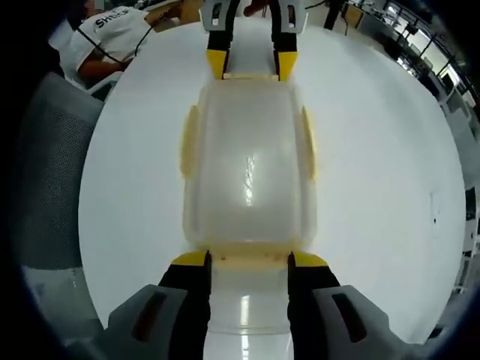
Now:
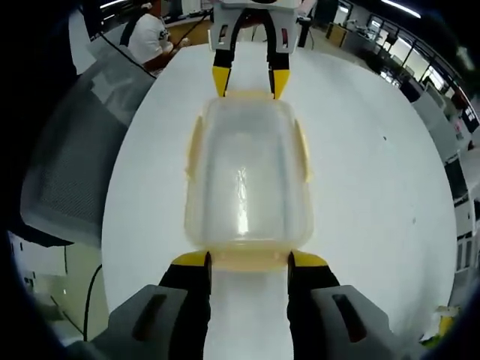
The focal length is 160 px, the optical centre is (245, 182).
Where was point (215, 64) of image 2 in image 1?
moved
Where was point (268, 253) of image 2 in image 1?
moved
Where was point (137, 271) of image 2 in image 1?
out of view
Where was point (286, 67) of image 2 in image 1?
moved
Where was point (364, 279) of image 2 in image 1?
out of view
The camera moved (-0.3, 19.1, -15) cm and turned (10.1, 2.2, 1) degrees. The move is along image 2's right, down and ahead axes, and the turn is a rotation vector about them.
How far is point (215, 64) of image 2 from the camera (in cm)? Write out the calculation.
In image 1: it moved, so can't triangulate
Estimated depth ≈ 14.6 cm
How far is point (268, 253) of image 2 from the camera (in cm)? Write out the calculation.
In image 1: it moved, so can't triangulate
Estimated depth ≈ 11.3 cm
